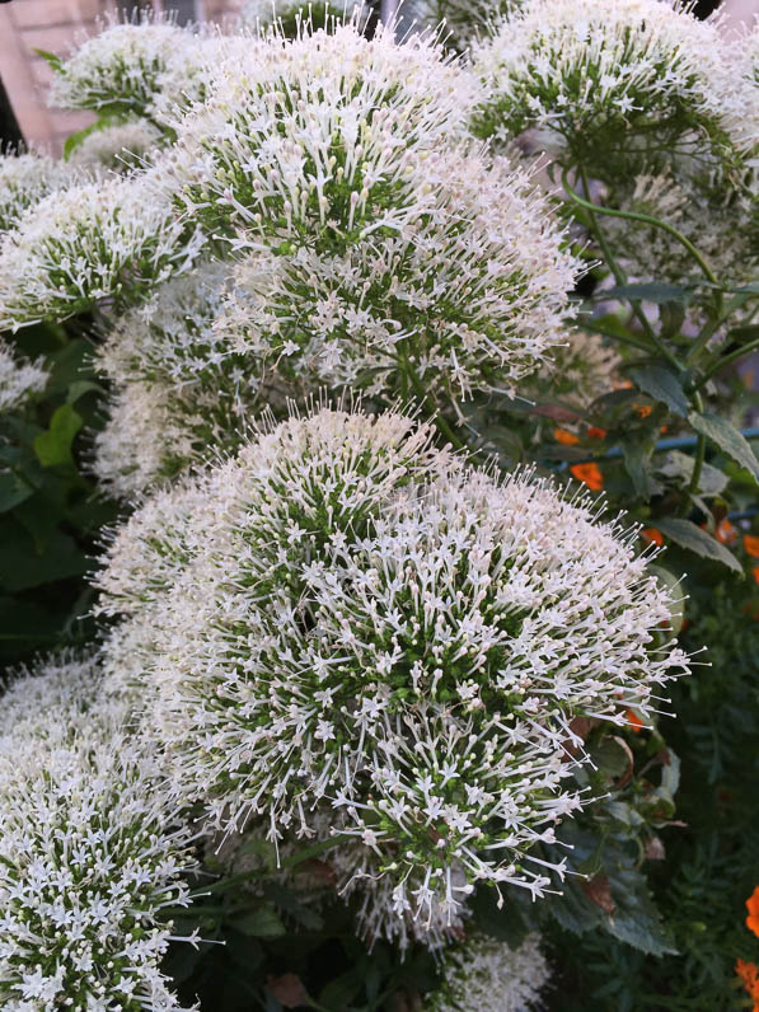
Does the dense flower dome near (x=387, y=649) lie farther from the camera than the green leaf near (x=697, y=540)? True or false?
False
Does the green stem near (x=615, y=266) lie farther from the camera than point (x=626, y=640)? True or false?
True
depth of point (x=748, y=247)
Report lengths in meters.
0.378 m
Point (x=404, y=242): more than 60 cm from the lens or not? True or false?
False
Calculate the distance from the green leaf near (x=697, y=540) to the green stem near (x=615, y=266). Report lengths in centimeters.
7.5 cm
